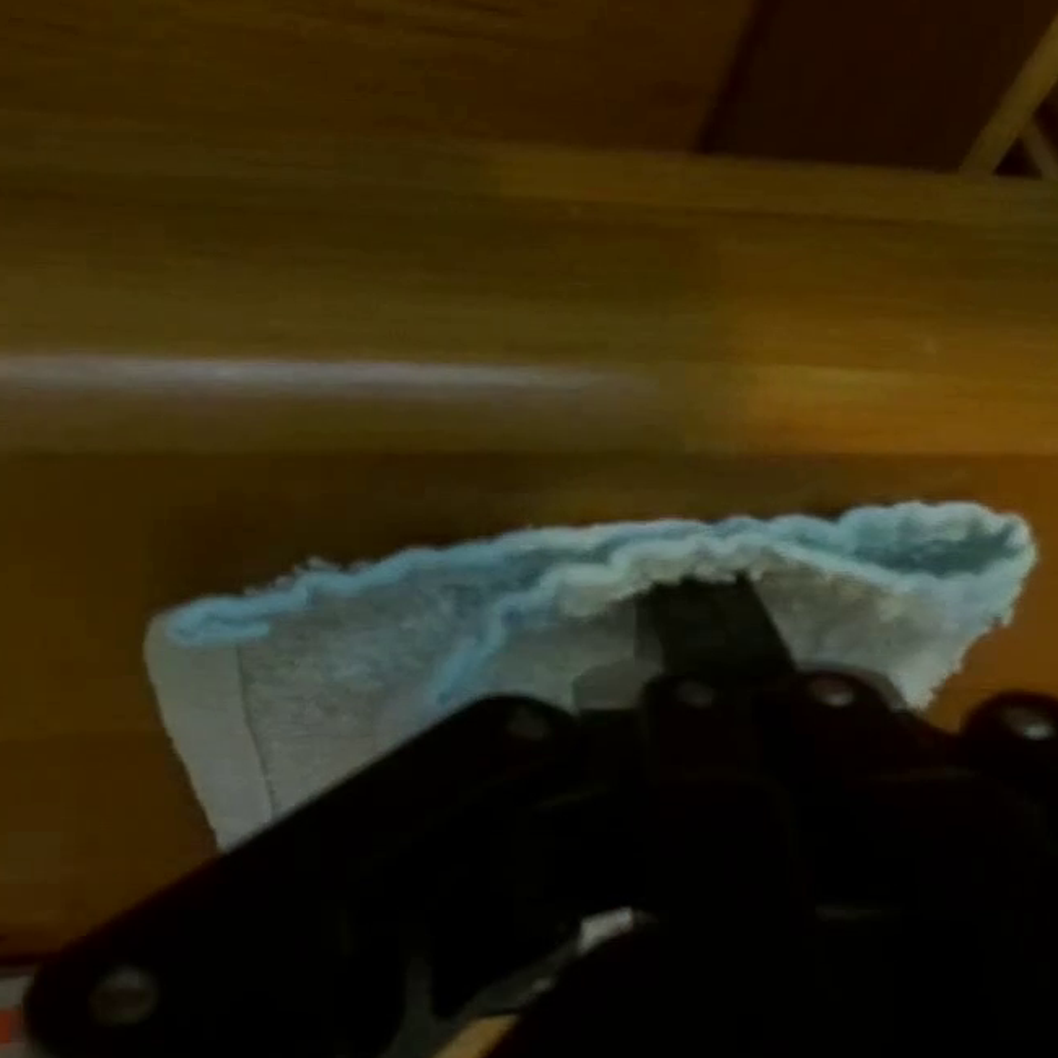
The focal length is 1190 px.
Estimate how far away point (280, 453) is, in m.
0.138
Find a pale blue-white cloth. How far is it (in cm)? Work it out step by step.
Pixel: (306, 669)
Opposite edges: (164, 725), (1034, 552)
Size in the image = sqrt((1034 - 164)^2 + (725 - 552)^2) = 887 px
Actual size ≈ 12.4 cm
Distance from the camera = focal length * actual size / size in the image = 1190 * 12.4 / 887 = 16.6 cm
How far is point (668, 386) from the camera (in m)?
0.145
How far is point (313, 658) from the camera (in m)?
0.160
